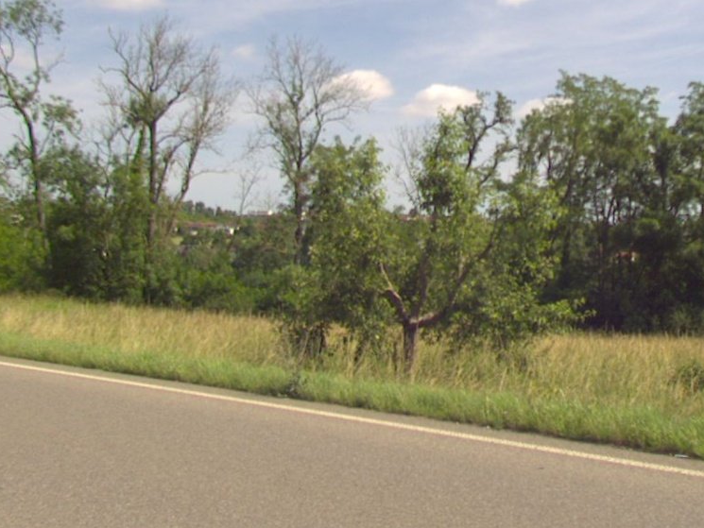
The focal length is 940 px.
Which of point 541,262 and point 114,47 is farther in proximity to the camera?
point 114,47

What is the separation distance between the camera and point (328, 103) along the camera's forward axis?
5732 centimetres

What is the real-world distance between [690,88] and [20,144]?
1676 inches

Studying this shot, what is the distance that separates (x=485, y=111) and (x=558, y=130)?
6624 millimetres

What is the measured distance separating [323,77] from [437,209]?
137ft

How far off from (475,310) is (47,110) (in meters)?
52.5

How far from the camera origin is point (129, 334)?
18.8 metres

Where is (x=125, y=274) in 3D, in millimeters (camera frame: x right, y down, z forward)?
(-14535, 610, 62636)

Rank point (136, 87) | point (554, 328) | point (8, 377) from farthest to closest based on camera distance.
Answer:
point (136, 87) → point (554, 328) → point (8, 377)

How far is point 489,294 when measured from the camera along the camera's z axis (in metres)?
15.6

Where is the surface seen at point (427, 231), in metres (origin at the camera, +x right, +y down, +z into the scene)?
(1.37, -0.56, 16.61)

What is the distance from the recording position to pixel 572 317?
15.2 meters

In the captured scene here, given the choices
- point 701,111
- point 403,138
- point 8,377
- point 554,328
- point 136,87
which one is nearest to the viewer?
point 8,377

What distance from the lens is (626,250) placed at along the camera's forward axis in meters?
51.0

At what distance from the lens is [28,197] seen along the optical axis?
65.3 meters

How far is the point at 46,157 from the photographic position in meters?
62.6

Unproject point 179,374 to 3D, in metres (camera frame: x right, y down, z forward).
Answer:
(-1.98, 1.24, 11.19)

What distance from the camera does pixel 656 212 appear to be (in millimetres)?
50403

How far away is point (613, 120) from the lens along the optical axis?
50335 mm

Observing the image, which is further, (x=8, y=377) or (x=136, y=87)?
(x=136, y=87)

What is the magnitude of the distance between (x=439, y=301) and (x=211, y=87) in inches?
2093

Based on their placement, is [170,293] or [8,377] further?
[170,293]

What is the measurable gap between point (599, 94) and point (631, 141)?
681 centimetres
